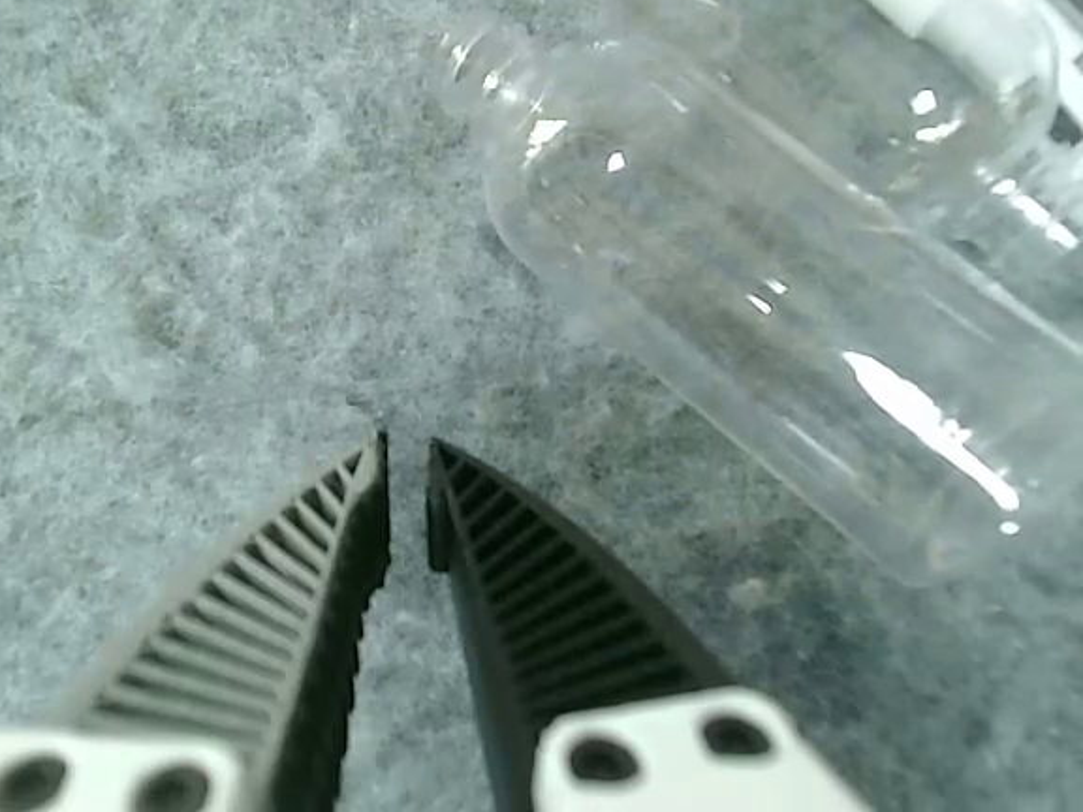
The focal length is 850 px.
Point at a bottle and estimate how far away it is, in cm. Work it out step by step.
Pixel: (901, 393)
Opposite edges: (461, 30), (1054, 517)
Apparent span = sqrt((1054 - 461)^2 + (517 - 30)^2) = 767 px
Actual span: about 13.0 cm
Distance = focal length * actual span / apparent span = 850 * 13.0 / 767 = 14.4 cm
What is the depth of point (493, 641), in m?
0.094
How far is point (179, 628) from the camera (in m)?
0.092
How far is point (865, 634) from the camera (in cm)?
13.2
